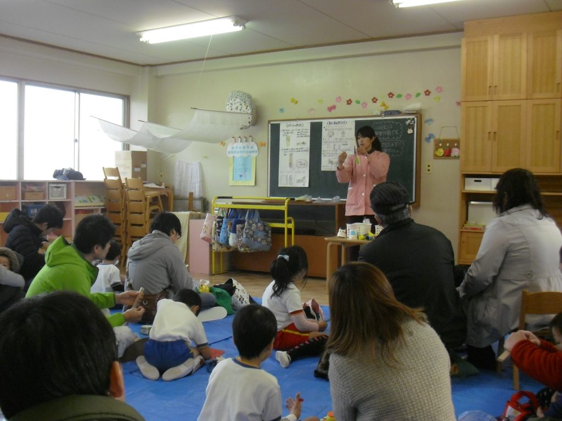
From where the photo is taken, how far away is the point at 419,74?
6.36 meters

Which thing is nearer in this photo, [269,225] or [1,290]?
[1,290]

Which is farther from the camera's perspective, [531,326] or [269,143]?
[269,143]

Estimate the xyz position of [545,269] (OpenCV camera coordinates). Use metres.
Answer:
(1.47, 0.33, 3.10)

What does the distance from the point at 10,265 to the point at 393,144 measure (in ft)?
14.1

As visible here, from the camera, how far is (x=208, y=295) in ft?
15.7

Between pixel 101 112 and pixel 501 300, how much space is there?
6741mm

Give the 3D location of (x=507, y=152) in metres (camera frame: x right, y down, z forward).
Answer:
(2.24, -0.57, 5.50)

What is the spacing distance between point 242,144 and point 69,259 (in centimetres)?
500

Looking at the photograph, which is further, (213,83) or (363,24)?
(213,83)

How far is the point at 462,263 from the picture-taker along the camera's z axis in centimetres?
574

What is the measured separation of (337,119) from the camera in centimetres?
686

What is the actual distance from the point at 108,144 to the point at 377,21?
15.0ft

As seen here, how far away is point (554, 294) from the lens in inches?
110

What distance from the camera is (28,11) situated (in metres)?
5.76

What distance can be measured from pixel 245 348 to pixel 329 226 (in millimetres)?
4713

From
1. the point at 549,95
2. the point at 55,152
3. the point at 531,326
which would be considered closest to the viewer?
the point at 531,326

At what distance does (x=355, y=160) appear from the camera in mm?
5711

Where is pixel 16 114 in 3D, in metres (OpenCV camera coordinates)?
(-3.45, -1.25, 7.27)

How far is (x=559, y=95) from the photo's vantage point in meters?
5.28

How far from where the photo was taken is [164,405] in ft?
9.50

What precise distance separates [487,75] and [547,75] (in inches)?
21.5

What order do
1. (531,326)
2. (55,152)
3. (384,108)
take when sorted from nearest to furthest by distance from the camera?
(531,326), (384,108), (55,152)
